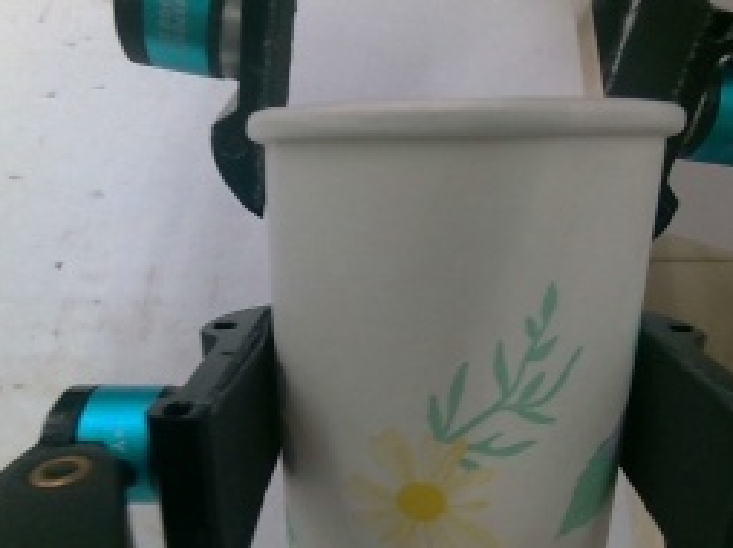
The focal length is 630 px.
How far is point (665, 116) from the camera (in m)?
0.065
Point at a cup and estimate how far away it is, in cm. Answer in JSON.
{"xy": [460, 209], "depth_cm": 6.3}
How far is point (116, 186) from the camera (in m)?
0.237
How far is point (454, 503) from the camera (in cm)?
7.3
